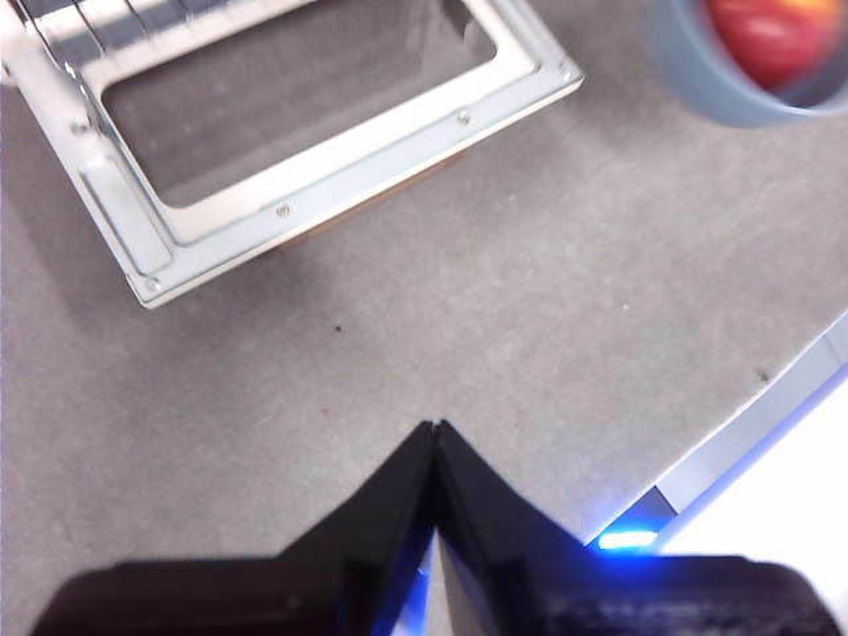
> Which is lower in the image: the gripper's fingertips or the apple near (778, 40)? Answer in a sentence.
The gripper's fingertips are lower in the image.
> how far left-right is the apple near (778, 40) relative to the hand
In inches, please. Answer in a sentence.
In the left-right direction, the apple near (778, 40) is displaced from the claw by 6.8 in right.
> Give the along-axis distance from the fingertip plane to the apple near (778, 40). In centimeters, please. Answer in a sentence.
Ignoring sideways offset, the apple near (778, 40) is ahead of the fingertips along the approach axis by 22.8 cm.
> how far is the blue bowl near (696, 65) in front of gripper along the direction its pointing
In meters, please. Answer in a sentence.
In the pointing direction, the distance still to close between the jaws and the blue bowl near (696, 65) is 0.213 m.
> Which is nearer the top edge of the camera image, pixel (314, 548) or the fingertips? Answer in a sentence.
The fingertips are nearer the top of the camera image than pixel (314, 548).
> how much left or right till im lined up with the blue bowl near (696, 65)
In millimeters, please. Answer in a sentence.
I need to move sideways to line up with the blue bowl near (696, 65), and the move is 126 mm right.
